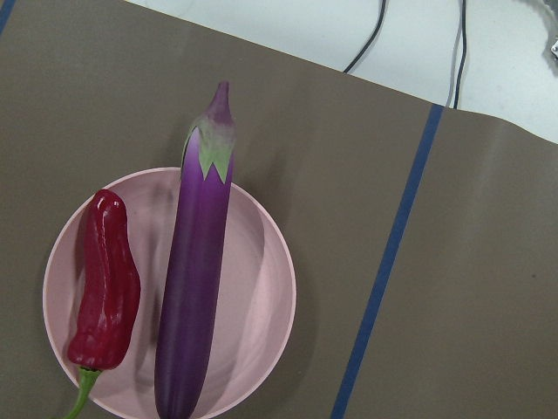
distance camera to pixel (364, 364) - 33.4 cm
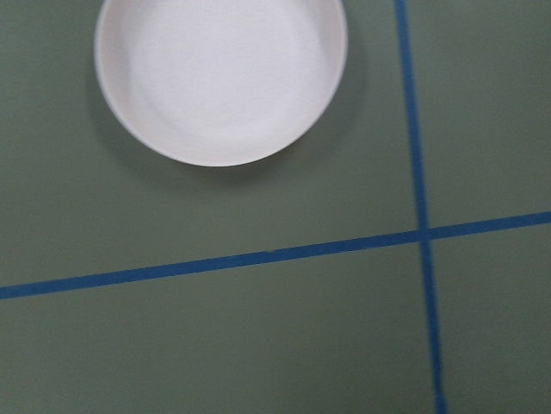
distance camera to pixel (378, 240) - 35.1 cm
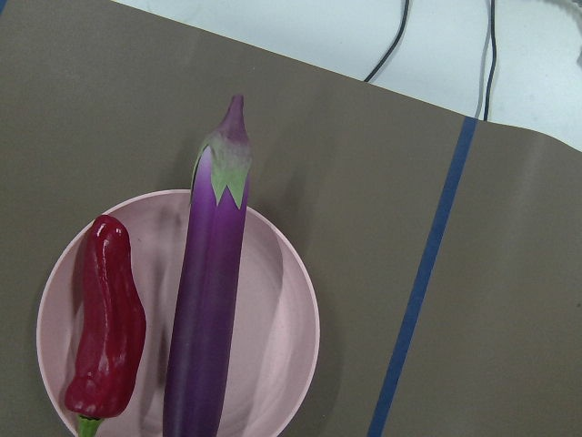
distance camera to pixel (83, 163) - 33.7 cm
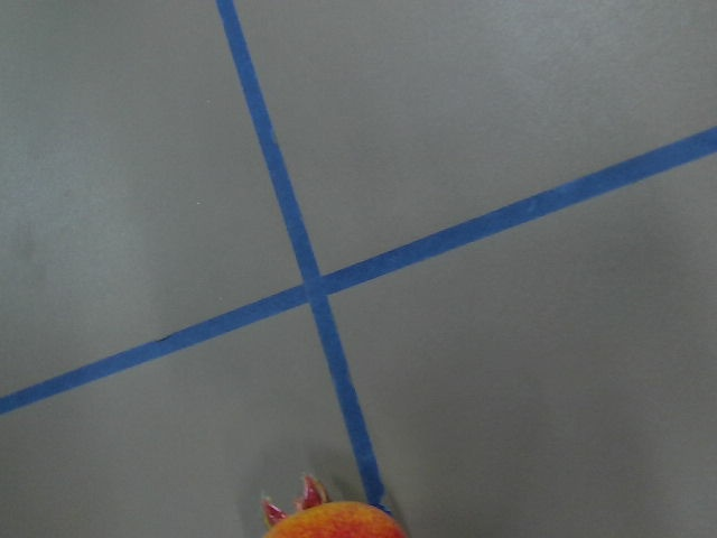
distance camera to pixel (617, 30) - 22.7 cm
